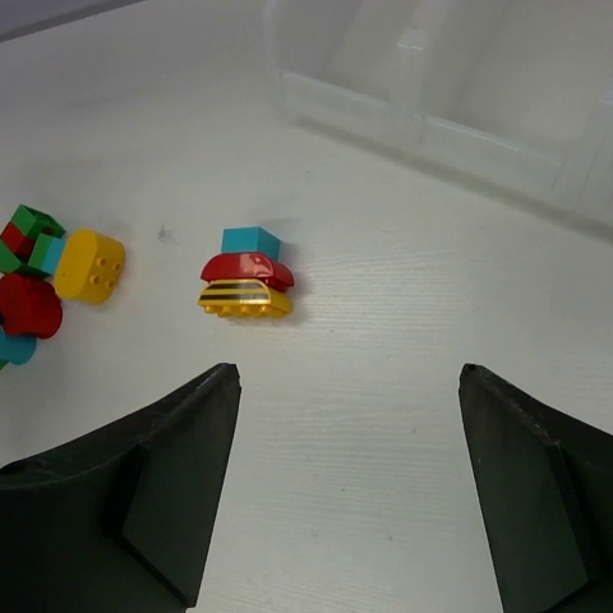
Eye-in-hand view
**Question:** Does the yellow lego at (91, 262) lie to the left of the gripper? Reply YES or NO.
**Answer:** YES.

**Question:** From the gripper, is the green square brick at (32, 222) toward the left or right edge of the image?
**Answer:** left

